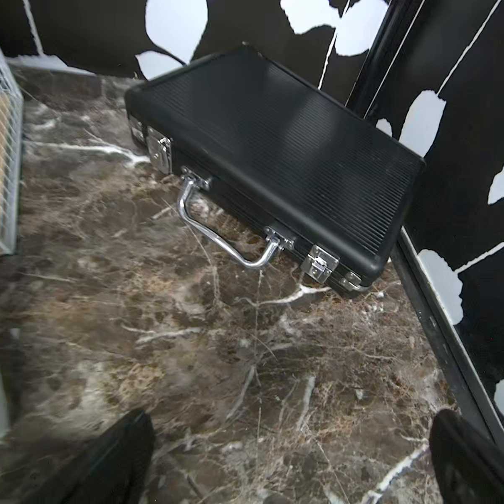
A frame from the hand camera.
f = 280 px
How far left or right of the fingertips is the flat black ribbed case at (x=282, y=143) (cm)? Roughly is fine. Tell me briefly. Answer: Just about 1 cm left.
Could you estimate how far the flat black ribbed case at (x=282, y=143) is from the camera (cm)? Roughly is fine. Tell me briefly. Answer: It's 30 cm away.
